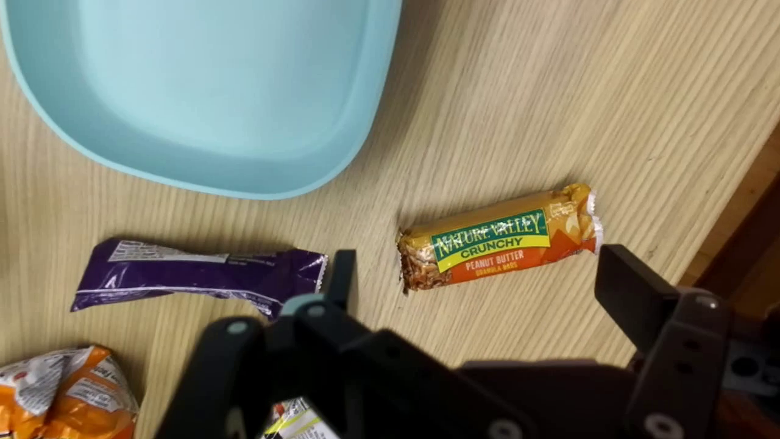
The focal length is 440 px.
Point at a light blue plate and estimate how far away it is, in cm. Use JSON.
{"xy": [225, 91], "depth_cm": 25.2}
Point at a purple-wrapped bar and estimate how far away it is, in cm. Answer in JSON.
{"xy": [194, 275], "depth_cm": 25.5}
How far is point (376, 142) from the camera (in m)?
0.26
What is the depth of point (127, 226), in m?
0.28
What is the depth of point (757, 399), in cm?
10.8
